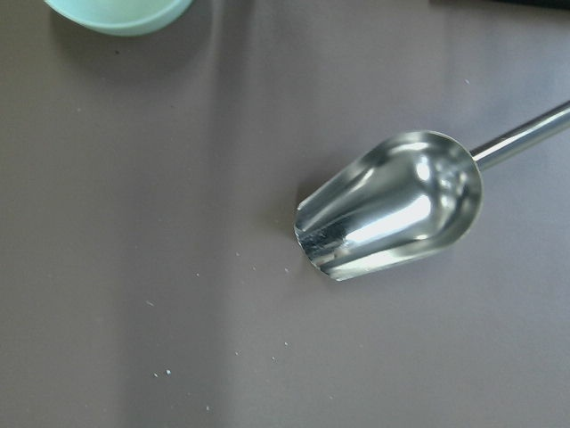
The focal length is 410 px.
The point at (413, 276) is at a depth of 34.2 centimetres.
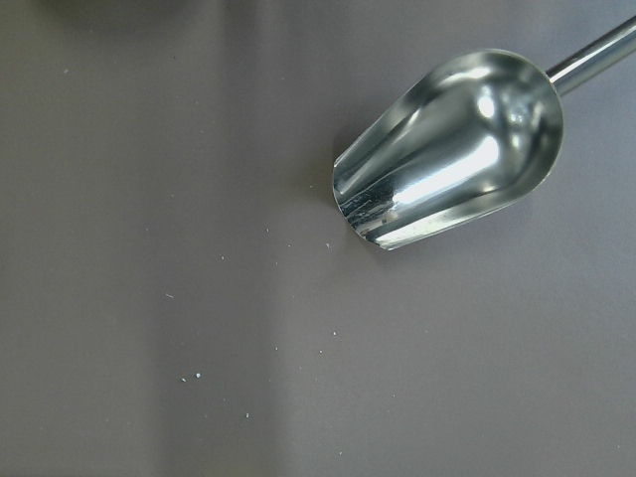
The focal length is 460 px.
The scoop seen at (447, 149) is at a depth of 28.9 centimetres.
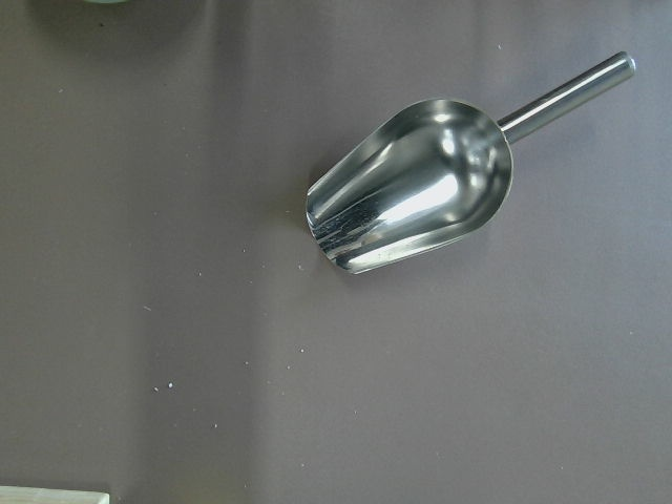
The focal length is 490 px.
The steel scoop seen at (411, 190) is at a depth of 33.6 centimetres.
